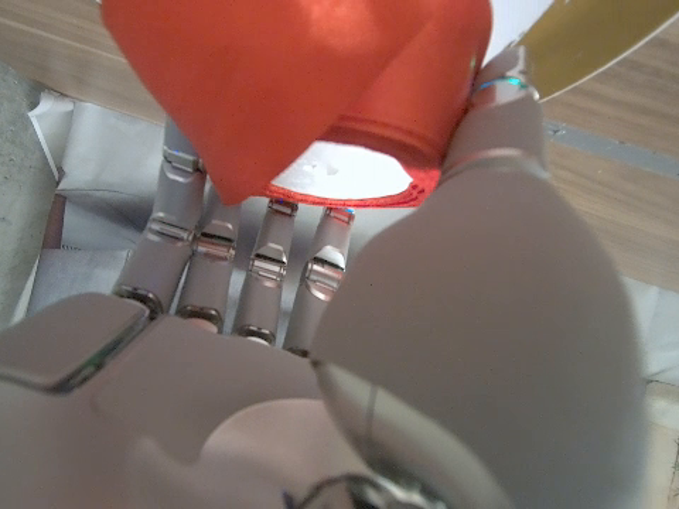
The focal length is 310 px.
Tell me if the spot at (98, 146) is beyond 800 millimetres from the camera. (Y/N)
Answer: N
Find the distance between the spot at (3, 109) and the spot at (99, 119).
Answer: 111 millimetres
With the spot at (610, 136) as zero, what's the depth of the spot at (47, 185)?
Answer: 261 millimetres
In this picture, how far from the camera is the spot at (3, 109)?
Answer: 369 millimetres
